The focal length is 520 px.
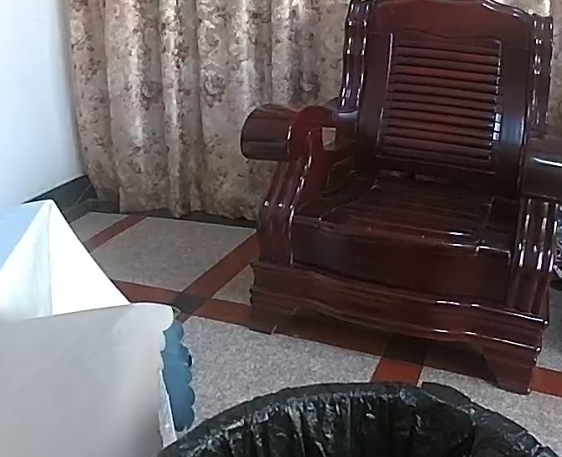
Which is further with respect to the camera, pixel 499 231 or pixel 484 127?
pixel 484 127

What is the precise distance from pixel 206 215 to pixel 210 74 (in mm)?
677

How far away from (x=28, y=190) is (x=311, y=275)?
1.818m

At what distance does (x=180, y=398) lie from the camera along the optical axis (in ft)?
2.321

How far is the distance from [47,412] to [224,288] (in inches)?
51.34

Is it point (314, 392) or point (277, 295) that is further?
point (277, 295)

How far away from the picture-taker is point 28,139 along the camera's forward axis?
2.424 meters

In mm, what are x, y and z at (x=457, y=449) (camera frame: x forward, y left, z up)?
(379, -148, -178)

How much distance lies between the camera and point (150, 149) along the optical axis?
95.70 inches

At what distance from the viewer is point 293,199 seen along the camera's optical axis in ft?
4.520

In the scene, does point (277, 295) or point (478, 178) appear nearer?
point (277, 295)

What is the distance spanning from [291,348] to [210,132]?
3.946ft

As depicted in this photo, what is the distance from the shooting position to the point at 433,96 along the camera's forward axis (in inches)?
66.18

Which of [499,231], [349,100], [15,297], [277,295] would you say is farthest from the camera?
[349,100]

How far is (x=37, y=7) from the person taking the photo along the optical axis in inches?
91.30

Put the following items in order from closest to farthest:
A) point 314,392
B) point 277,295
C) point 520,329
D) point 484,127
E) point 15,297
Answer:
point 314,392, point 15,297, point 520,329, point 277,295, point 484,127

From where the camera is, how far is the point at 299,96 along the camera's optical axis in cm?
207.6

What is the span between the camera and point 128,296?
1.733 m

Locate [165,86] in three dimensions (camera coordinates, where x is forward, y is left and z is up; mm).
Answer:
(2247, 513, 662)

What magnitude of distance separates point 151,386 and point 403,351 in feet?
3.234

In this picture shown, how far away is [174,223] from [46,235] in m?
1.336

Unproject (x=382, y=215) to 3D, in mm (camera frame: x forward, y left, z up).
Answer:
(1361, -268, 38)

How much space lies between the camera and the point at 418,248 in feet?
3.980
